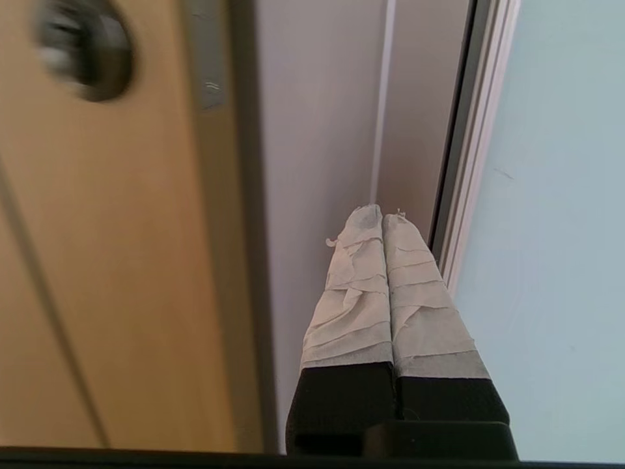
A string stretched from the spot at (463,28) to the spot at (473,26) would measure 0.6 cm.
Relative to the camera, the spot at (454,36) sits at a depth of 25.7 cm.
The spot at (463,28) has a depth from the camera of 25.4 cm.
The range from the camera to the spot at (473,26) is 25.1 cm.
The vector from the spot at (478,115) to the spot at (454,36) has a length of 5.2 cm.
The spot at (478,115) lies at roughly 27.8 cm from the camera.
